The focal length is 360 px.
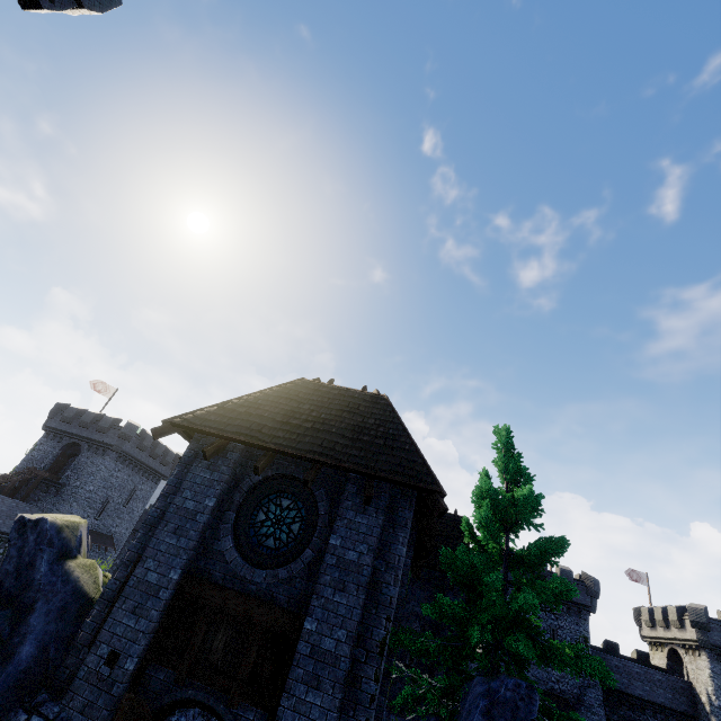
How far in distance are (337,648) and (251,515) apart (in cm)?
337

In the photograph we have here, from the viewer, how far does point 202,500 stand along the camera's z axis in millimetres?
8344

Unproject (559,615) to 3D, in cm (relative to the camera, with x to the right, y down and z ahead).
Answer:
(2011, 2581, 3647)

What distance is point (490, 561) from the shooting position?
9.11m

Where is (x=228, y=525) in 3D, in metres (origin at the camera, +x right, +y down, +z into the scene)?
(-3.02, 3.77, 8.23)

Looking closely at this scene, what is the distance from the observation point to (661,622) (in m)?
39.1

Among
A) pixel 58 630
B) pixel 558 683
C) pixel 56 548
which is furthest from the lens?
pixel 558 683

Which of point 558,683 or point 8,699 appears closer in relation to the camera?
point 8,699

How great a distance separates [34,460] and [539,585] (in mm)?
50255

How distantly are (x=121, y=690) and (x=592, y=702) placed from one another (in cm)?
4392

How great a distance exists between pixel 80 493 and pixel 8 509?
17.1 feet

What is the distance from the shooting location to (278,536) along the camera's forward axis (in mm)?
8320

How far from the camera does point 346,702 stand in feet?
20.7

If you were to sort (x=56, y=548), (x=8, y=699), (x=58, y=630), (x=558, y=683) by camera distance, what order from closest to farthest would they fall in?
1. (x=8, y=699)
2. (x=58, y=630)
3. (x=56, y=548)
4. (x=558, y=683)

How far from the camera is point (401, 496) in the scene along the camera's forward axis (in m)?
8.23

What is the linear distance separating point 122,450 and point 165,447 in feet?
19.3

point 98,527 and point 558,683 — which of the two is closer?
point 558,683

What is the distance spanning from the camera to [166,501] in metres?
8.59

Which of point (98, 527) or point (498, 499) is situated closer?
point (498, 499)

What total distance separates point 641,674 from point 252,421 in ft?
163

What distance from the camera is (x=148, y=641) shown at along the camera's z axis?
695 centimetres

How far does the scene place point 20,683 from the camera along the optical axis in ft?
21.3

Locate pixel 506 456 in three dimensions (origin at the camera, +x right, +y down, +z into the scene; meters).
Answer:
(4.77, 3.15, 11.80)
